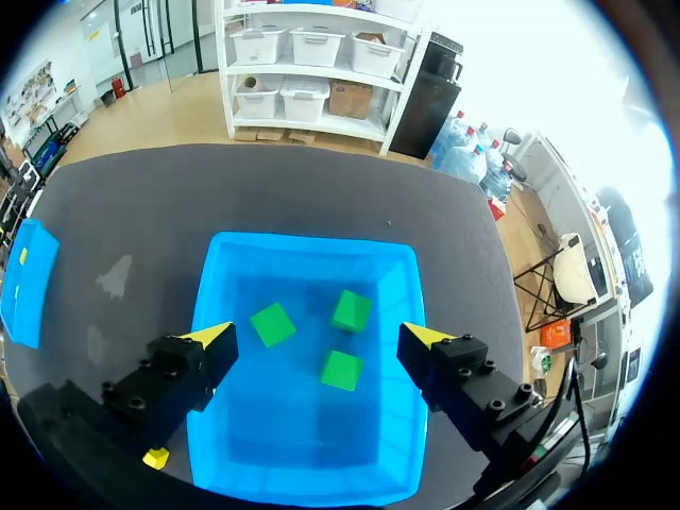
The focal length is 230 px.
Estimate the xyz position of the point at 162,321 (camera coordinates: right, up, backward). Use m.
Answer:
(-0.179, -0.080, -0.187)

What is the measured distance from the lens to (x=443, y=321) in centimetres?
22.6

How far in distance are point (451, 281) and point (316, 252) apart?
186mm

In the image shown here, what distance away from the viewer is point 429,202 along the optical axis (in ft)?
1.014

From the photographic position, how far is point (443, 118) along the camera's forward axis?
3.794 feet

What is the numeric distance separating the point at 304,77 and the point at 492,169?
1.358 m

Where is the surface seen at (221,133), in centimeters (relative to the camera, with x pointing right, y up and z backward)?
(-79.4, 87.0, -140.9)

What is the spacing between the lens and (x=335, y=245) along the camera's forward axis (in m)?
0.175

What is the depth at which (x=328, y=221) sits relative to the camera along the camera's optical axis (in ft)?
0.887

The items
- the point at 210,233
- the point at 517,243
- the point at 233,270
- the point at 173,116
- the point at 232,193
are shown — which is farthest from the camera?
the point at 173,116

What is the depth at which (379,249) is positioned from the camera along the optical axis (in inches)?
7.02

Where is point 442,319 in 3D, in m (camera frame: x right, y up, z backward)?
(0.135, -0.083, -0.227)

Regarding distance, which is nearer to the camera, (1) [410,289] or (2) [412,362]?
(2) [412,362]

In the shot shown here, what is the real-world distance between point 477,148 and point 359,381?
139.7 centimetres

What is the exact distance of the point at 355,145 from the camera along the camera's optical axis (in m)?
1.447

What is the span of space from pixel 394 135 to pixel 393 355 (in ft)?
4.928

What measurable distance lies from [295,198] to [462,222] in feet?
0.825

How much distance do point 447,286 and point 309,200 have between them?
206 mm

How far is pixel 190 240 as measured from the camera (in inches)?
9.30

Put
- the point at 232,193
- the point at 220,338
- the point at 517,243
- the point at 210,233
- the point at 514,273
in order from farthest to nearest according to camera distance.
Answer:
the point at 517,243
the point at 514,273
the point at 232,193
the point at 210,233
the point at 220,338

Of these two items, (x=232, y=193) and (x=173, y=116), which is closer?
(x=232, y=193)

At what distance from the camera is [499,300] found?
0.246 meters

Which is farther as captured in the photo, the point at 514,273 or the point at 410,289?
the point at 514,273
